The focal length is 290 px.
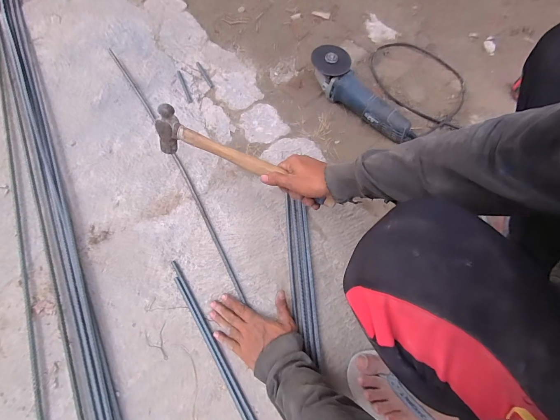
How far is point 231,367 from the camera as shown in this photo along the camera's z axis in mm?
537

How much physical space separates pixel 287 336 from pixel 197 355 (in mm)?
182

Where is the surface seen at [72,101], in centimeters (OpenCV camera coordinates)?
(-55.6, -28.9, 78.6)

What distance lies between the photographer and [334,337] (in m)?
0.553

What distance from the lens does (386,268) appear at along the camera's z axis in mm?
219

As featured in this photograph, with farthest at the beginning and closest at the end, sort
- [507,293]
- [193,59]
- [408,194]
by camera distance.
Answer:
1. [193,59]
2. [408,194]
3. [507,293]

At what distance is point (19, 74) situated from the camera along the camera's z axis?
2.705 ft

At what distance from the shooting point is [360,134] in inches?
28.61

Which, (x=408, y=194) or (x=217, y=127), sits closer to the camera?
(x=408, y=194)

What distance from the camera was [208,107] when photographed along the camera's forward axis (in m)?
0.764

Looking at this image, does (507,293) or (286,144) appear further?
(286,144)

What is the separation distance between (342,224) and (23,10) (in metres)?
1.189

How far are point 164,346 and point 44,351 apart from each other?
0.752 ft

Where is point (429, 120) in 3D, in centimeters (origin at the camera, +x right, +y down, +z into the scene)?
(37.4, -22.5, 73.5)

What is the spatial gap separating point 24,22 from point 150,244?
34.36 inches

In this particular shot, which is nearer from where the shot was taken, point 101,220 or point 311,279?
point 311,279

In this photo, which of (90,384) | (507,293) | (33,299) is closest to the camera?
(507,293)

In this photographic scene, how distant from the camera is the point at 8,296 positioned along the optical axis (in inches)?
23.89

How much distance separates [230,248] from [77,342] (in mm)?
337

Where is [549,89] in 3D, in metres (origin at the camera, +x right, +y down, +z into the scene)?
(0.314, -0.140, 0.343)

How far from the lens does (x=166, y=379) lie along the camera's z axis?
1.776ft

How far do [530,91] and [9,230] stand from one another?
97.3 centimetres

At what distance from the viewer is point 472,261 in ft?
0.649
